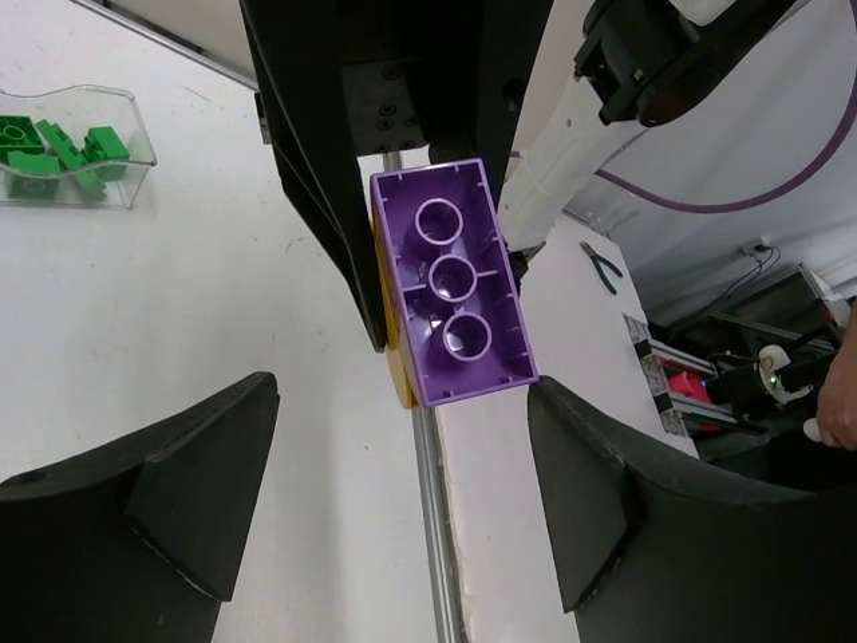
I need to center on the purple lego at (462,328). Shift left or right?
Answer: right
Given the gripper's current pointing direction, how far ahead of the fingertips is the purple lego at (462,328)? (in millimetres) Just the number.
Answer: 10
